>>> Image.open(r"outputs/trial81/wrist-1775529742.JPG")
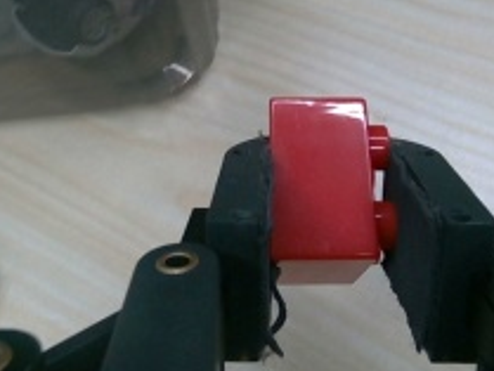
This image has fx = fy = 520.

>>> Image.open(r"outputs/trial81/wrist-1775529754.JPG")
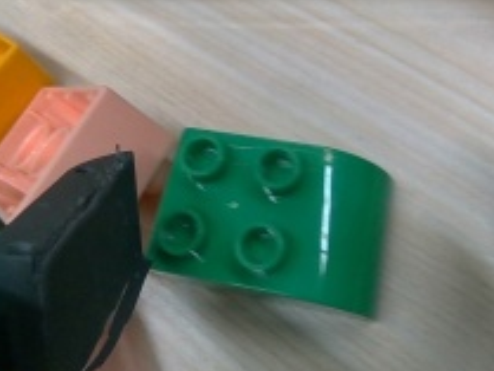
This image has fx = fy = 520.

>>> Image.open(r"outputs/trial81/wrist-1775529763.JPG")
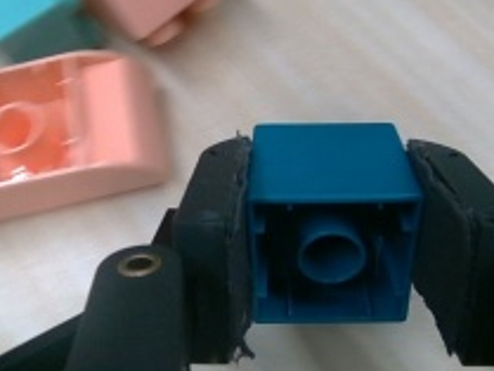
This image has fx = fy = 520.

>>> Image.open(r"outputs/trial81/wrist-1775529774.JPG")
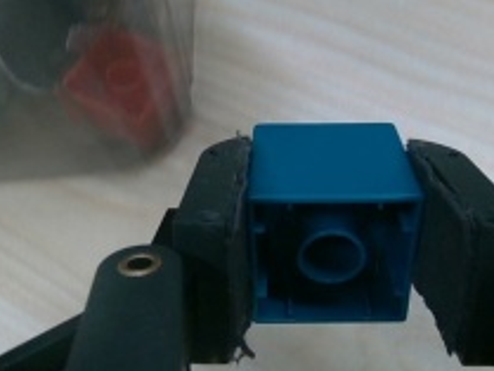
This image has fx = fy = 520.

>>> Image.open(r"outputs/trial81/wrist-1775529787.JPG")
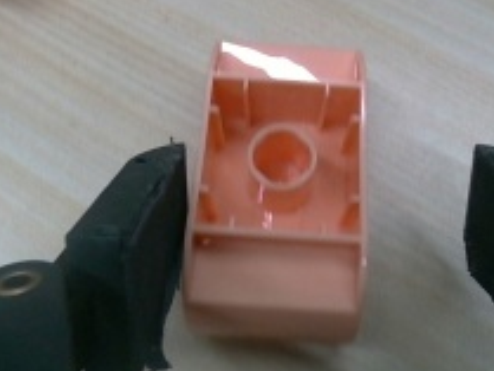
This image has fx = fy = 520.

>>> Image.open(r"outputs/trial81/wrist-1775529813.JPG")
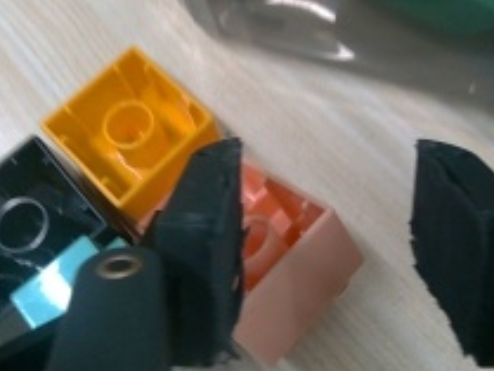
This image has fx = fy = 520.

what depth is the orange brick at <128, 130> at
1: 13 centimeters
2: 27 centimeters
1
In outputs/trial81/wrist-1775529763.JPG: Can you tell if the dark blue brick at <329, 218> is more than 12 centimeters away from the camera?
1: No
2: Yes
1
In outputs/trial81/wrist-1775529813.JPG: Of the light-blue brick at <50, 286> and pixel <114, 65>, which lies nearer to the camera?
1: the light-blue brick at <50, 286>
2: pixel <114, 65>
1
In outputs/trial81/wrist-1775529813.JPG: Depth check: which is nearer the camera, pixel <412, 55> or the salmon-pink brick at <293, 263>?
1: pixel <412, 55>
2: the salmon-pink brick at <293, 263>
2
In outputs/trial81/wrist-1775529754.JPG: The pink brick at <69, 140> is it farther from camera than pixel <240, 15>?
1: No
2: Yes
1
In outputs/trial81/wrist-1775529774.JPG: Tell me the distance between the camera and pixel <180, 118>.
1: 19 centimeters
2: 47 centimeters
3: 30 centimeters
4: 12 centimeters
1
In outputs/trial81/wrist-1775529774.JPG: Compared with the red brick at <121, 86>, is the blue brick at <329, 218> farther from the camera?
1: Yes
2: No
2
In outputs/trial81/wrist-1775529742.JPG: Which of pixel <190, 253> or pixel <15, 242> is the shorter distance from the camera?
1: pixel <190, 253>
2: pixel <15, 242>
1
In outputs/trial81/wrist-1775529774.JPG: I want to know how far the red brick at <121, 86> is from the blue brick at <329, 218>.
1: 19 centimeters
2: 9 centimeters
2
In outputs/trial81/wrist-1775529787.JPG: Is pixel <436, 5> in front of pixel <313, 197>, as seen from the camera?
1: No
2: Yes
1
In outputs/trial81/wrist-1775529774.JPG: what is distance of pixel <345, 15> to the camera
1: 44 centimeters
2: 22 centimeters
2
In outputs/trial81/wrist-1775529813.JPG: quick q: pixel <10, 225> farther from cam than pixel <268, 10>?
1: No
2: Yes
1
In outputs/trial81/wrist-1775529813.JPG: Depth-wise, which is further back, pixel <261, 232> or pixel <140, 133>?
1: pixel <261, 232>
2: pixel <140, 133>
2
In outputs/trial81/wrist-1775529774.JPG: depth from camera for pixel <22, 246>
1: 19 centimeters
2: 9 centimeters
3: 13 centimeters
1
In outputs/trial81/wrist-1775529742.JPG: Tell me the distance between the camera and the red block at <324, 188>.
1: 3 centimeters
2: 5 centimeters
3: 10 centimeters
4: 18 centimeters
3
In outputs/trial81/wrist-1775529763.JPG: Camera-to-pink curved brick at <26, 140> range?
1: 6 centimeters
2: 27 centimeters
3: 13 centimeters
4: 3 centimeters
3
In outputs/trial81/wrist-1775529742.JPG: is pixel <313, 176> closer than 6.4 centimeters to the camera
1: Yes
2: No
2
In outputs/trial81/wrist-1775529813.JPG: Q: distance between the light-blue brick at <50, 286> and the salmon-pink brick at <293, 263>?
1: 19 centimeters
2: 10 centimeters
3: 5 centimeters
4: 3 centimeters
3
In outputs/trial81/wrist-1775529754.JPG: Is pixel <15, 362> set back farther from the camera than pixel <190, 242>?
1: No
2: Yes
1
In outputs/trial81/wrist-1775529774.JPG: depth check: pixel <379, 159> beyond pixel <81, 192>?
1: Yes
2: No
2
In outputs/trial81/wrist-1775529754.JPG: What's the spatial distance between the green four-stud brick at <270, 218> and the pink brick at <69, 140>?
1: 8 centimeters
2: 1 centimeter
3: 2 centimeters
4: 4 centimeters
4
